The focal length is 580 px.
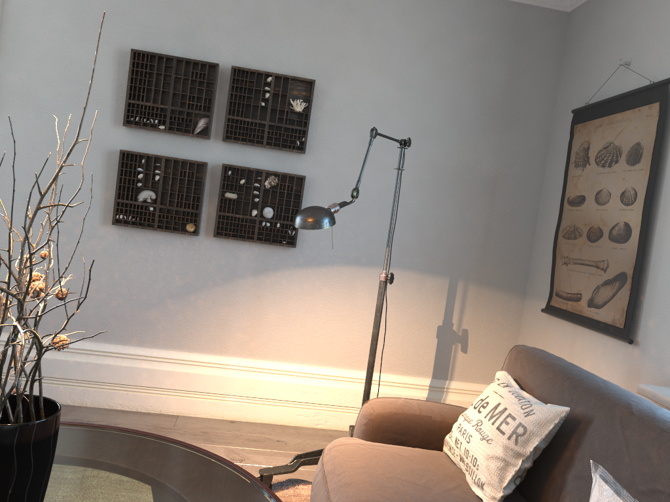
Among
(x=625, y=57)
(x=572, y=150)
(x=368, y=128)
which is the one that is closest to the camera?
(x=625, y=57)

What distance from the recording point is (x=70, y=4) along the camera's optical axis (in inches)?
123

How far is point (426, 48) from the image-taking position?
338 centimetres

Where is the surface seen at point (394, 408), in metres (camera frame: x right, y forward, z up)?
(0.23, 2.22, -0.62)

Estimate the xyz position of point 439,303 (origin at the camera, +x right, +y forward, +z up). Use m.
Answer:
(0.63, 3.49, -0.34)

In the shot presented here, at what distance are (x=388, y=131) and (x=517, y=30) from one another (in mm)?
984

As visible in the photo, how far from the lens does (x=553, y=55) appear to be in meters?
3.48

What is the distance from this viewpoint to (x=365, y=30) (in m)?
3.33

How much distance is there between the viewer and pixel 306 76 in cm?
331

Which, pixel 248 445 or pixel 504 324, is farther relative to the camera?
pixel 504 324

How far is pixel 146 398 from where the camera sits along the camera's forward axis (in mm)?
3271

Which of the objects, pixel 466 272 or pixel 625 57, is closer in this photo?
pixel 625 57

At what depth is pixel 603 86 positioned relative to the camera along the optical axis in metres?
3.00

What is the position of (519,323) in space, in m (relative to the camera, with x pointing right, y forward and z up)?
(1.13, 3.56, -0.47)

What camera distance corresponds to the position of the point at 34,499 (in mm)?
1137

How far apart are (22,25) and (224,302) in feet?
6.05

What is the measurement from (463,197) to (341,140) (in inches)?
31.5

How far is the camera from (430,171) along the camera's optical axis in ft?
11.3

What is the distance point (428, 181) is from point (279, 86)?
102cm

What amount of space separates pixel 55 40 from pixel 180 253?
52.2 inches

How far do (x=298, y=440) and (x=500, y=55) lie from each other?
8.24 ft

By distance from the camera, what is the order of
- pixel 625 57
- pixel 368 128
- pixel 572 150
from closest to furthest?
pixel 625 57 < pixel 572 150 < pixel 368 128

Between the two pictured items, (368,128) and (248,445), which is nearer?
(248,445)
